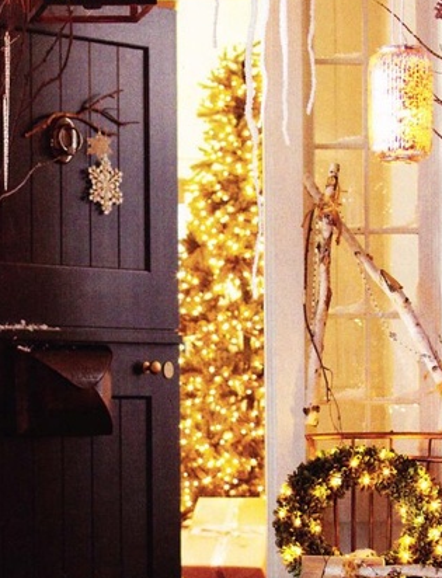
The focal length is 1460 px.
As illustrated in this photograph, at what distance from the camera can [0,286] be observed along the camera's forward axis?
520cm

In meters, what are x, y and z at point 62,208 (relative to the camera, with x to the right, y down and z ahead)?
(-0.59, -0.30, 5.41)

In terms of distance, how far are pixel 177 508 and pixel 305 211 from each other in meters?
1.30

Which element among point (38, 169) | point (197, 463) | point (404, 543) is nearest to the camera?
point (404, 543)

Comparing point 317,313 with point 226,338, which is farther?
point 226,338

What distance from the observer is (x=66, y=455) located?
5.35 metres

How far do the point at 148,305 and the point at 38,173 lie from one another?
666 millimetres

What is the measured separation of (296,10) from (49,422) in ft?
5.61

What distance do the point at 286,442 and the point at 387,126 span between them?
1.68 m

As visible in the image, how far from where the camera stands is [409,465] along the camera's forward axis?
458 cm

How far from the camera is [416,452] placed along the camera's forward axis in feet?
16.7

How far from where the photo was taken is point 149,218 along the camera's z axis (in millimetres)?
5624

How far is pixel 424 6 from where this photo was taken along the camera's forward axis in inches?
208

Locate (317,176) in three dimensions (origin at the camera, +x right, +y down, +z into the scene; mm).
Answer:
(351, -409, 5278)

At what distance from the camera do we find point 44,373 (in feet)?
17.1

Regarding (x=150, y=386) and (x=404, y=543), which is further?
(x=150, y=386)

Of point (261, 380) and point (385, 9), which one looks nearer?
point (385, 9)

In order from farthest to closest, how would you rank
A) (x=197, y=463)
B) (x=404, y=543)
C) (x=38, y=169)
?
(x=197, y=463) > (x=38, y=169) > (x=404, y=543)

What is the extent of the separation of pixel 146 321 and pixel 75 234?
441mm

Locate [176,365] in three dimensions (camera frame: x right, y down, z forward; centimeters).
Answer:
(-18, 30, 568)

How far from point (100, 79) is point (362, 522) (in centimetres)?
193

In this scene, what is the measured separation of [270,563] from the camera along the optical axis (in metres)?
5.06

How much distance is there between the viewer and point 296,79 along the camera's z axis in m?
5.14
